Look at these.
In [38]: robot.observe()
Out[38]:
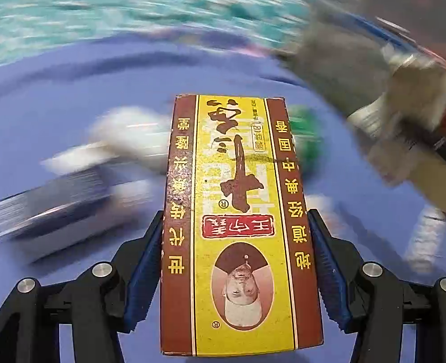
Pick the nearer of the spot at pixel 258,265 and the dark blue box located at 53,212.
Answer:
spot at pixel 258,265
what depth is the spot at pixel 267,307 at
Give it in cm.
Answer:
8.8
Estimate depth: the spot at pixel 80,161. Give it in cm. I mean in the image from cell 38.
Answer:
28.7
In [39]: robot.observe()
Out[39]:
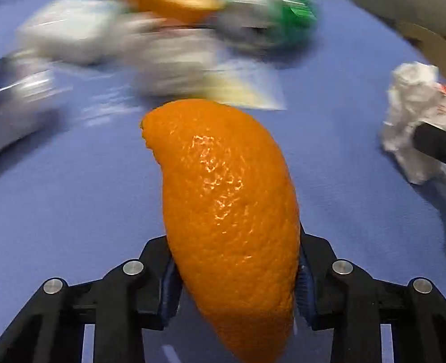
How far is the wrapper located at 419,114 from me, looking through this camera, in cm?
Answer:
14.7
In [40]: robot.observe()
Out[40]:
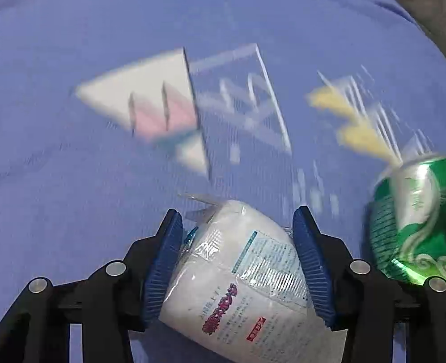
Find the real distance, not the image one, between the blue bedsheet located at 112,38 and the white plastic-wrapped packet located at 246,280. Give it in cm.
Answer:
20.7
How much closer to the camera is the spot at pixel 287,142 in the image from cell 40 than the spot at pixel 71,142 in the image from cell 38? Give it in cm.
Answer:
12.9
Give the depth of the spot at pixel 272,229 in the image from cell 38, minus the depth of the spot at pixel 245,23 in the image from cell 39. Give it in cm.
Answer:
-9.4
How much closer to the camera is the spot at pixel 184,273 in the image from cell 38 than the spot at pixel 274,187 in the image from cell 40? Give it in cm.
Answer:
6.6
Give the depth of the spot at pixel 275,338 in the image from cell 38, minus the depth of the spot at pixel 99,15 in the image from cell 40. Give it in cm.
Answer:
-12.1
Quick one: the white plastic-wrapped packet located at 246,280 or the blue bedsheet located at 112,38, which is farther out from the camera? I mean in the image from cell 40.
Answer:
blue bedsheet
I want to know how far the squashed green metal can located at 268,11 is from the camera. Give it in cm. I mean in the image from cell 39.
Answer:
17.8
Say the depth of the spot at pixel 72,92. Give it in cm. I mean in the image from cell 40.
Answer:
16.4
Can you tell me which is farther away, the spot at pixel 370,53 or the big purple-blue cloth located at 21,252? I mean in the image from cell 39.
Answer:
spot at pixel 370,53
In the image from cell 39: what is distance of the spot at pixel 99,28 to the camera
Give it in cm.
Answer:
17.7
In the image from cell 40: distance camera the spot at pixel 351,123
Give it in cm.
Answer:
19.1
